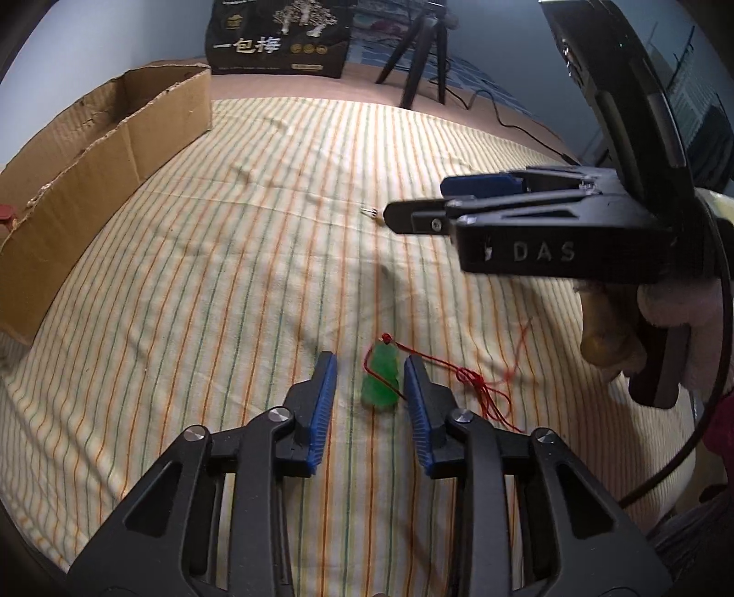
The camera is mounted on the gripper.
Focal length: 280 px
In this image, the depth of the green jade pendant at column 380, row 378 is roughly 12.3 centimeters.
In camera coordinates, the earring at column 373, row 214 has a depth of 17.9 centimeters.
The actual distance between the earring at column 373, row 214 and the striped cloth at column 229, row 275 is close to 9.6 centimeters.
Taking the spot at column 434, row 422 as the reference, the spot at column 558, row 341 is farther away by 8.3 centimeters.
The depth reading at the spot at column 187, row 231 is 14.2 centimeters.
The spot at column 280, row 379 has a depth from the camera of 11.4 centimeters.
